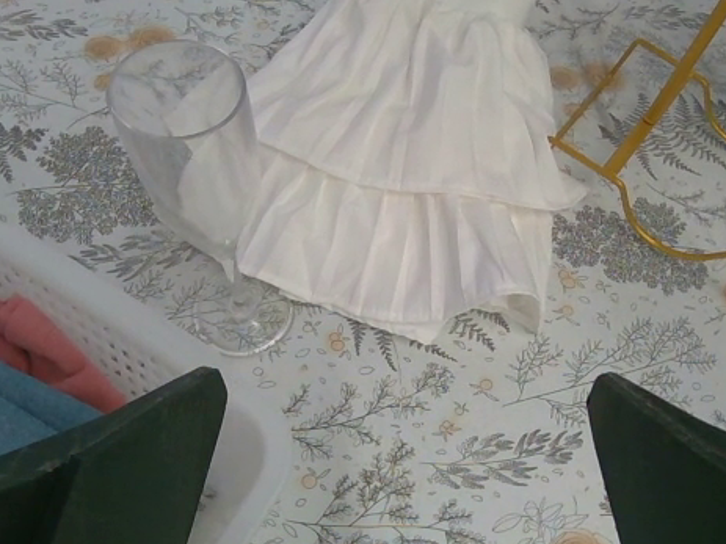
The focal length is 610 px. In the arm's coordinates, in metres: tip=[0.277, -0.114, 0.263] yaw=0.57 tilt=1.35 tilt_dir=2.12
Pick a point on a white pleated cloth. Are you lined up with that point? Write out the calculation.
White pleated cloth: at (411, 145)
Spot straight below the gripper: (355, 526)
Offset right in the image ~ 0.027 m
Offset up in the image ~ 0.255 m
Image right, in the arm's axes = (cos(yaw), sin(yaw)) = (cos(0.57), sin(0.57)) = (0.842, 0.540)
Image up, in the arm's axes = (-sin(yaw), cos(yaw)) = (-0.540, 0.842)
Move = offset right * image right + offset up * image up = 0.027 * (0.842, 0.540) + 0.255 * (-0.540, 0.842) = (-0.115, 0.229) m
New position = tip + move = (0.277, -0.114) + (-0.115, 0.229) = (0.162, 0.115) m
Distance to move = sqrt((-0.115)**2 + 0.229**2) = 0.256 m
Lined up (within 0.02 m)? 0.256 >= 0.02, so no
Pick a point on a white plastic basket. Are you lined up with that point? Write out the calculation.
White plastic basket: at (98, 348)
Spot straight below the gripper: (355, 526)
Offset right in the image ~ -0.144 m
Offset up in the image ~ 0.077 m
Image right, in the arm's axes = (cos(yaw), sin(yaw)) = (cos(0.57), sin(0.57)) = (0.842, 0.540)
Image up, in the arm's axes = (-sin(yaw), cos(yaw)) = (-0.540, 0.842)
Move = offset right * image right + offset up * image up = -0.144 * (0.842, 0.540) + 0.077 * (-0.540, 0.842) = (-0.163, -0.013) m
New position = tip + move = (0.277, -0.114) + (-0.163, -0.013) = (0.114, -0.127) m
Distance to move = sqrt((-0.163)**2 + (-0.013)**2) = 0.164 m
Lined up (within 0.02 m)? 0.164 >= 0.02, so no
